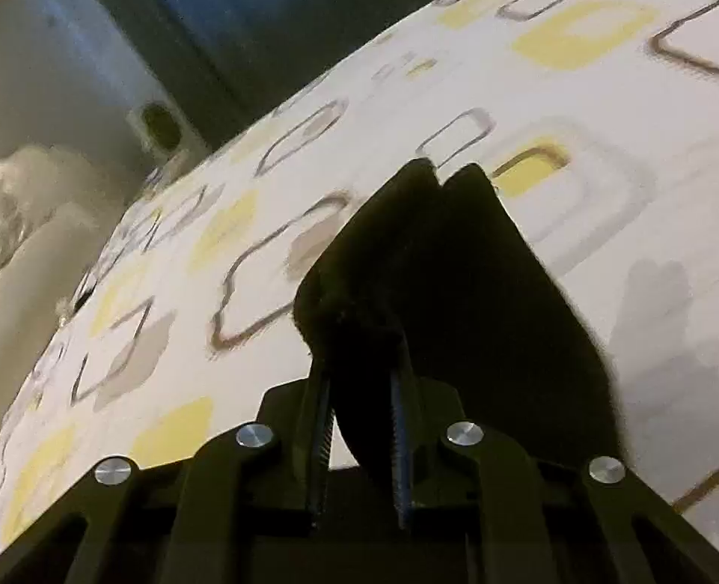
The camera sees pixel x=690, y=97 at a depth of 0.3 m.
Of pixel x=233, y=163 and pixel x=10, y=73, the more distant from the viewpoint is pixel x=10, y=73.
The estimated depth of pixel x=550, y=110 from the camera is 0.5 m.
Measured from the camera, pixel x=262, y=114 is 3.0 m away.
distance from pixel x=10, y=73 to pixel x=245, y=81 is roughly 1.6 m
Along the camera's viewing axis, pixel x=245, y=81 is 2.8 m out.
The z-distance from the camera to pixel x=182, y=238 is 1.1 m.
